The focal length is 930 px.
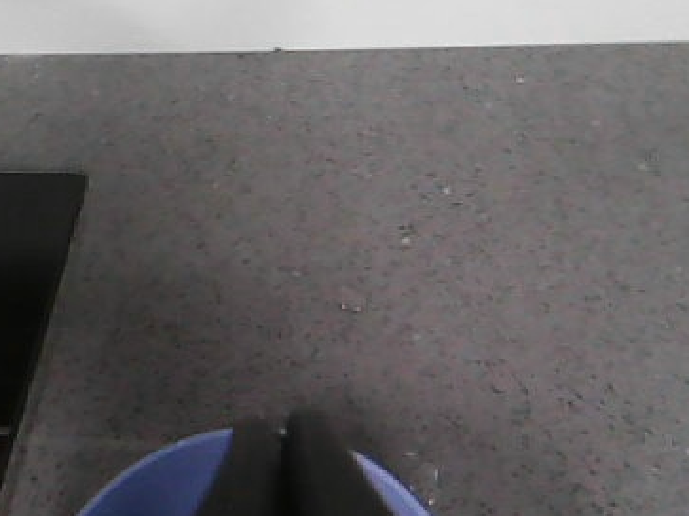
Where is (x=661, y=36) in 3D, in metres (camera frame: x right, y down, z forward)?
(0.189, -0.133, 0.569)

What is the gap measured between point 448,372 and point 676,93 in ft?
0.731

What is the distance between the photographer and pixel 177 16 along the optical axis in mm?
557

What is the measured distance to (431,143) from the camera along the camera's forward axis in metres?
0.521

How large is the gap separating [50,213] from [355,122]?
0.179 metres

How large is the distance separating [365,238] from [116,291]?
0.431 ft

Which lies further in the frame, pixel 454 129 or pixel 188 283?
pixel 454 129

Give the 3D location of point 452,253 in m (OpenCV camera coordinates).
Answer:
(0.055, -0.003, 0.476)

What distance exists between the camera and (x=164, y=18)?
0.559 metres

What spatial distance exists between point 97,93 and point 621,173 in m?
0.307

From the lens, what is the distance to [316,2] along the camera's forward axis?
1.804 ft

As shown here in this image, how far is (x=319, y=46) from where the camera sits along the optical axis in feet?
1.891

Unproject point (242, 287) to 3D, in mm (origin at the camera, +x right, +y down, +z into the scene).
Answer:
(-52, 15, 468)

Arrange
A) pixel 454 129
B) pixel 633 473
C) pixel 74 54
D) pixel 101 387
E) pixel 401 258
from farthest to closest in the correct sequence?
pixel 74 54 → pixel 454 129 → pixel 401 258 → pixel 101 387 → pixel 633 473

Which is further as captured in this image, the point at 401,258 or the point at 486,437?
the point at 401,258

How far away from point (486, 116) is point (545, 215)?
7.6 cm

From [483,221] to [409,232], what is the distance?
0.128ft

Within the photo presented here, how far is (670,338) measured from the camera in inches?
17.44

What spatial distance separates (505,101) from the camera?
1.761ft

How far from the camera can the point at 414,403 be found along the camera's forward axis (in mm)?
426

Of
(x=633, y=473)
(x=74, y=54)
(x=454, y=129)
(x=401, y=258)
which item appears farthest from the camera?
(x=74, y=54)

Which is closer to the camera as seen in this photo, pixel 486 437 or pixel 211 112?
pixel 486 437

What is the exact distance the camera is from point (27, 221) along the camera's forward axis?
0.496 meters
